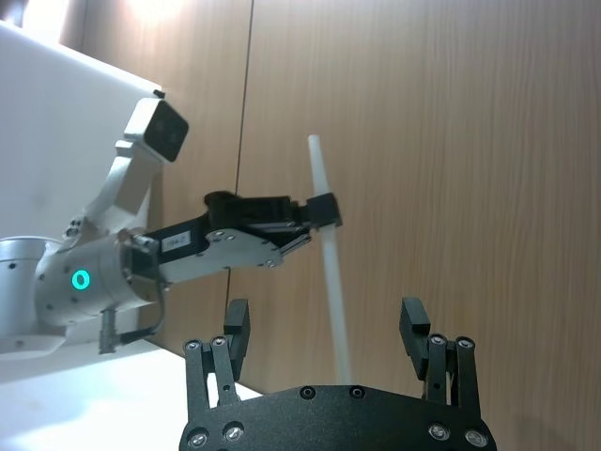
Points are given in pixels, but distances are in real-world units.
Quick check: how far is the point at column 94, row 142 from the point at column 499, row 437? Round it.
They're about 0.97 m apart.
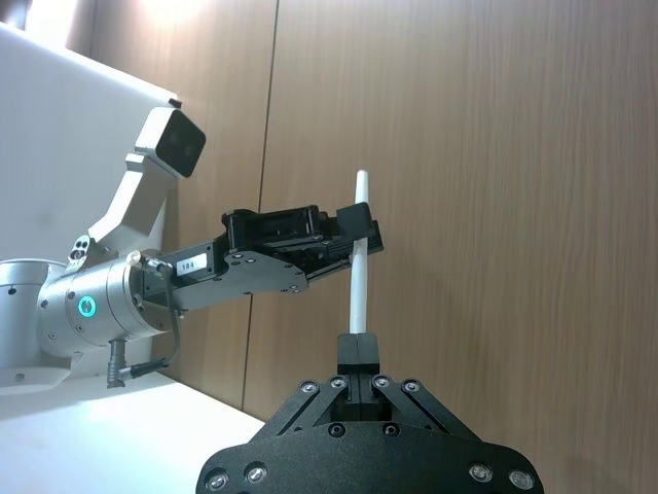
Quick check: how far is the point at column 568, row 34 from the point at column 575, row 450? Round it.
They're about 0.47 m apart.
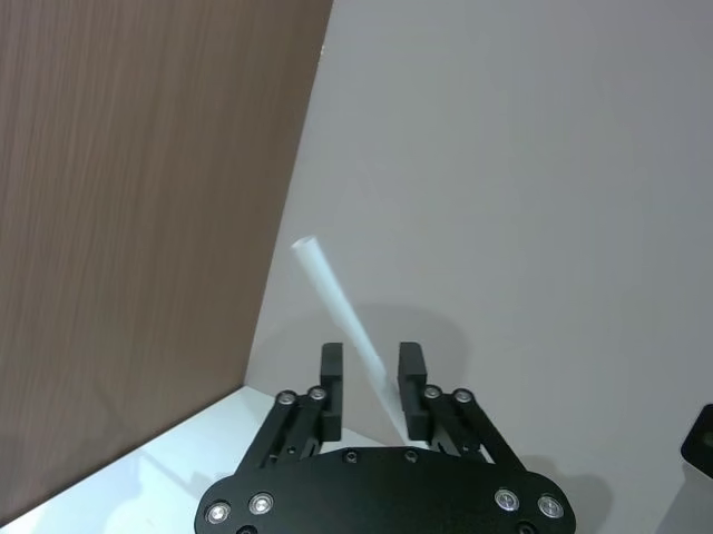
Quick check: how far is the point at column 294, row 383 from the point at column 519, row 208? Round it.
They're about 0.48 m apart.
